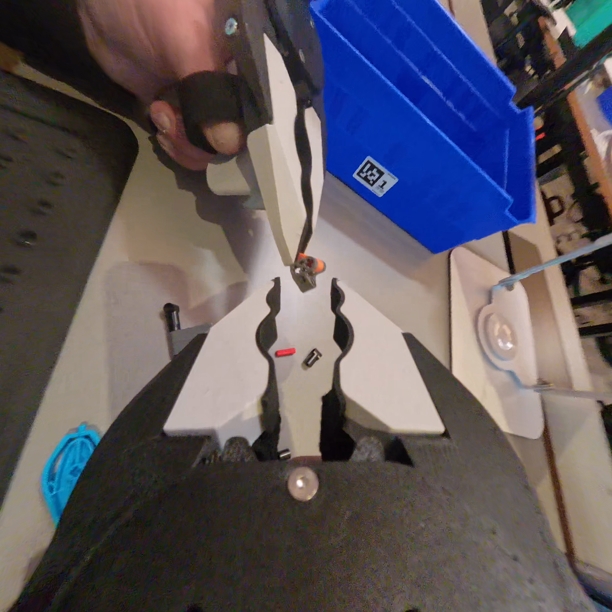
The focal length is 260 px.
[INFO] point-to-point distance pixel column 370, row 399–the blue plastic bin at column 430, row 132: 24 centimetres
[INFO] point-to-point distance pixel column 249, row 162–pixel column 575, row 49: 265 centimetres
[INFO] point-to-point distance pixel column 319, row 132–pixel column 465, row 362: 28 centimetres
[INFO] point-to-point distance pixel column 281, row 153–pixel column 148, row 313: 14 centimetres
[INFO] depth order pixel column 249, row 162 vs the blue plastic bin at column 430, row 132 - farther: the blue plastic bin at column 430, row 132
